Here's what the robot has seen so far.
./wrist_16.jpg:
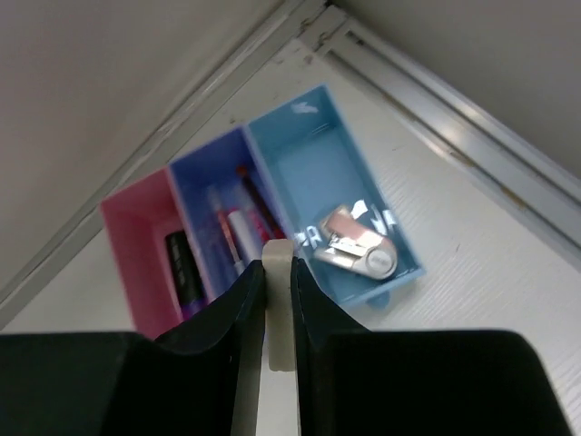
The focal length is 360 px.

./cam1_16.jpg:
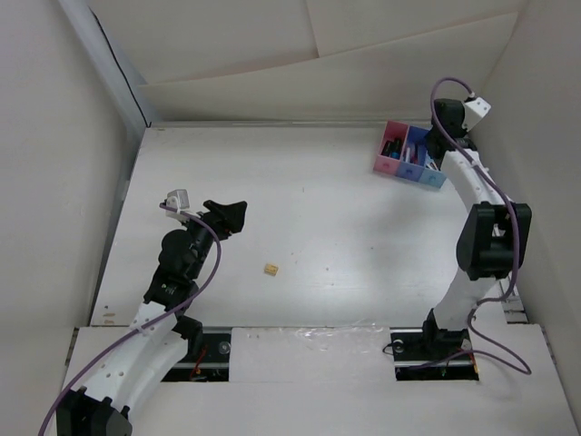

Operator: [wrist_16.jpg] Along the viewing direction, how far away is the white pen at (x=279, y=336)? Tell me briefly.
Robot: 13.3 cm.
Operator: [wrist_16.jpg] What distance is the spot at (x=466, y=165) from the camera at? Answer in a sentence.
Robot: Its depth is about 32.6 cm.
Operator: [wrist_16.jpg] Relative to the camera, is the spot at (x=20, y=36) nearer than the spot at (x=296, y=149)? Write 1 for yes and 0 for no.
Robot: 1
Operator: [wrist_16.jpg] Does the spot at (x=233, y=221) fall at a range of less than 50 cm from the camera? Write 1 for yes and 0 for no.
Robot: 1
